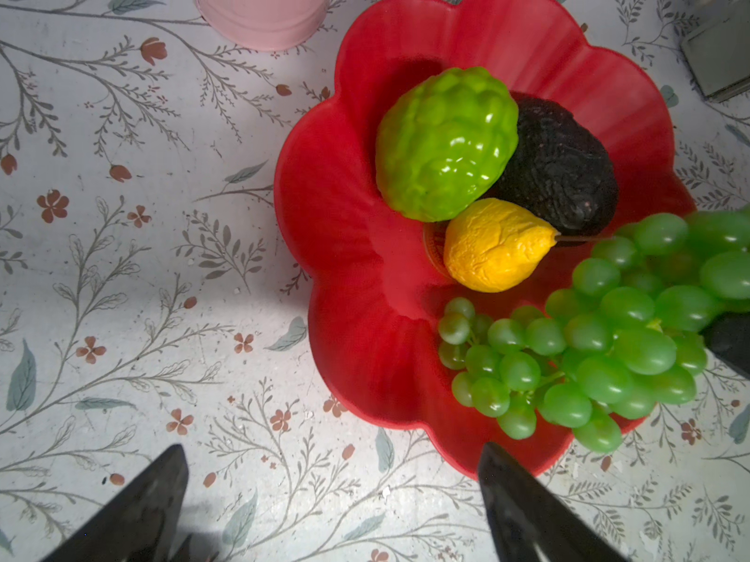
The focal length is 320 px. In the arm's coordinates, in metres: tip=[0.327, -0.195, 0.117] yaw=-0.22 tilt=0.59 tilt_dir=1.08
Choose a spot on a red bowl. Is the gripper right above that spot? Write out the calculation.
Red bowl: pixel (382, 291)
Spot straight below the gripper: (298, 386)
Error right in the picture ≈ 0.054 m
Error up in the picture ≈ 0.055 m
Picture right, in the arm's axes = (cos(yaw), sin(yaw)) = (cos(-0.22), sin(-0.22)) = (0.976, -0.218)
Picture up, in the arm's axes = (-sin(yaw), cos(yaw)) = (0.218, 0.976)
Move = error right · picture right + error up · picture up = 0.054 · (0.976, -0.218) + 0.055 · (0.218, 0.976) = (0.065, 0.042) m
Target = tip + move = (0.327, -0.195) + (0.065, 0.042) = (0.392, -0.153) m
Length of the move = √(0.065² + 0.042²) = 0.077 m
Lined up (within 0.02 m)? 0.077 ≥ 0.02, so no
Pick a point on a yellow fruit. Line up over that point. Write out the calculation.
Yellow fruit: pixel (498, 242)
Spot straight below the gripper: (298, 386)
Error right in the picture ≈ 0.102 m
Error up in the picture ≈ 0.077 m
Picture right, in the arm's axes = (cos(yaw), sin(yaw)) = (cos(-0.22), sin(-0.22)) = (0.976, -0.218)
Picture up, in the arm's axes = (-sin(yaw), cos(yaw)) = (0.218, 0.976)
Move = error right · picture right + error up · picture up = 0.102 · (0.976, -0.218) + 0.077 · (0.218, 0.976) = (0.116, 0.053) m
Target = tip + move = (0.327, -0.195) + (0.116, 0.053) = (0.443, -0.142) m
Length of the move = √(0.116² + 0.053²) = 0.128 m
Lined up already (within 0.02 m)? 0.128 ≥ 0.02, so no
